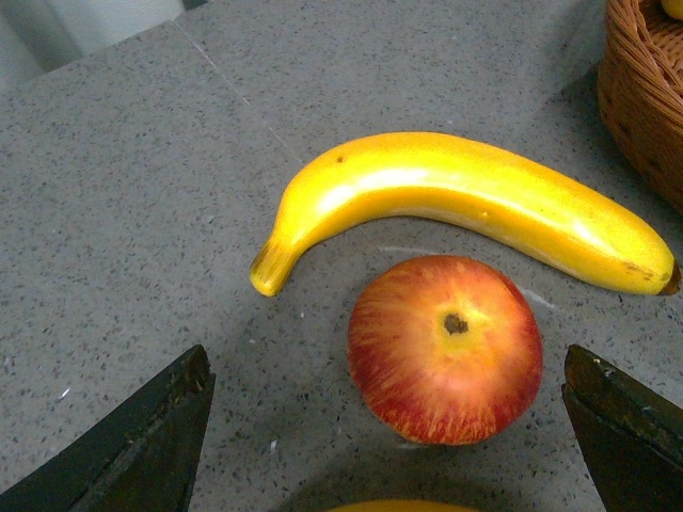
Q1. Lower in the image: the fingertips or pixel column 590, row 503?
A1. Pixel column 590, row 503.

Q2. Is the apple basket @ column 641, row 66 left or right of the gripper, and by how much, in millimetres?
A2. Right: 126 millimetres.

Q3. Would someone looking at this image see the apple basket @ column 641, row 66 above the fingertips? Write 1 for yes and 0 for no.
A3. 1.

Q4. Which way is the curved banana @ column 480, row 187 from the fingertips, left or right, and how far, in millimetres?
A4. Right: 55 millimetres.

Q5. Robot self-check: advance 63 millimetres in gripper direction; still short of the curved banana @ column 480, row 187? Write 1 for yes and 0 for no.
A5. 1

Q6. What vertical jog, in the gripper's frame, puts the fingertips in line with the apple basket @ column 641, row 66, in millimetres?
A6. Up: 51 millimetres.

